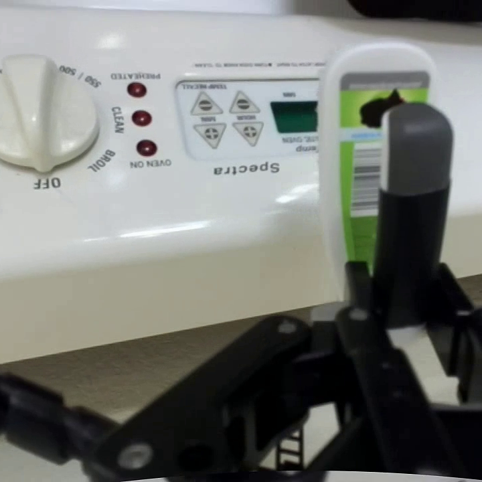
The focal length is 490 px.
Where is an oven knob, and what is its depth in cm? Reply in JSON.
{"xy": [33, 114], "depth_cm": 20.2}
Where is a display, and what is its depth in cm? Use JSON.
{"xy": [294, 114], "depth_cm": 27.3}
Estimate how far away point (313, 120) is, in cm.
27.5
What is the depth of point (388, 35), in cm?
32.0
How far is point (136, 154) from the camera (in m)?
0.234
